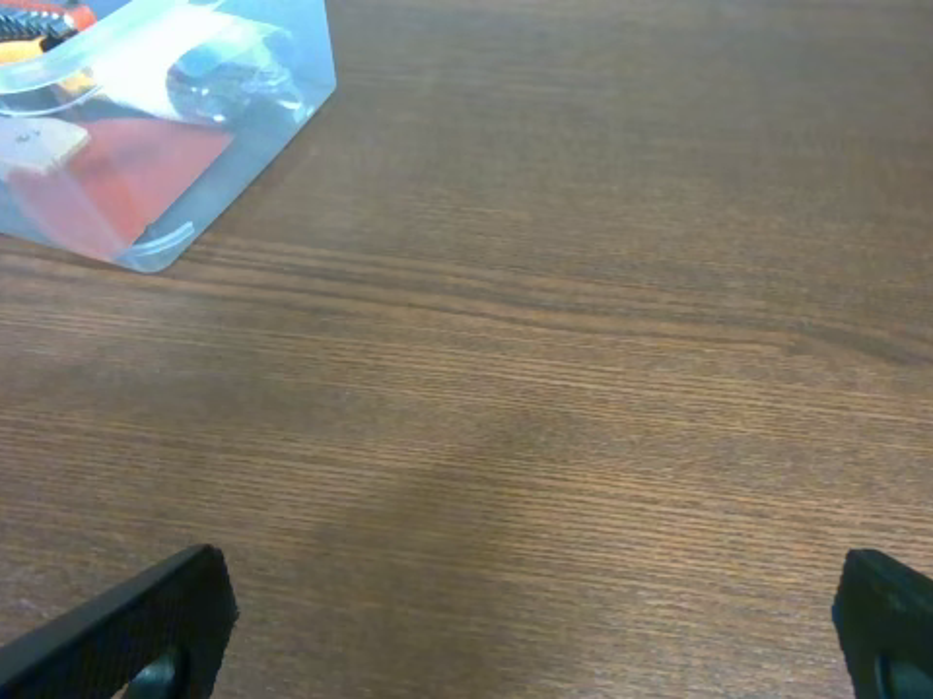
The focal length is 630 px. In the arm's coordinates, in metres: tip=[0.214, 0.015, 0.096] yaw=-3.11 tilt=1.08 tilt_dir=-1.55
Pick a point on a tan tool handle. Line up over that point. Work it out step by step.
Tan tool handle: pixel (2, 144)
Going straight down, the gripper lands at: (515, 697)
Error right in the image: about -0.197 m
Error up in the image: about 0.170 m
Image right, in the arm's axes = (cos(yaw), sin(yaw)) = (cos(-3.11), sin(-3.11)) = (-1.000, -0.032)
Image up, in the arm's axes = (-sin(yaw), cos(yaw)) = (0.032, -1.000)
Move = error right * image right + error up * image up = -0.197 * (-1.000, -0.032) + 0.170 * (0.032, -1.000) = (0.202, -0.164) m
New position = tip + move = (0.214, 0.015) + (0.202, -0.164) = (0.416, -0.149) m
Distance to move = sqrt(0.202^2 + (-0.164)^2) = 0.260 m
Lined up already (within 0.02 m)? 0.260 >= 0.02, so no
